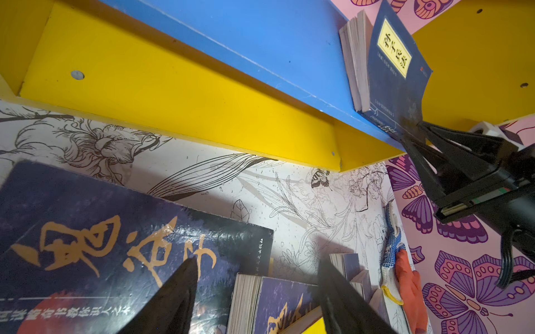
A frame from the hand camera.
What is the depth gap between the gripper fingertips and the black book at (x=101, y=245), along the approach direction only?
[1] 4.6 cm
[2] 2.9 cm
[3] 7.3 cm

[2]

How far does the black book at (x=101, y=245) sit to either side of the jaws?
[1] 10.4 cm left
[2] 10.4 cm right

[1]

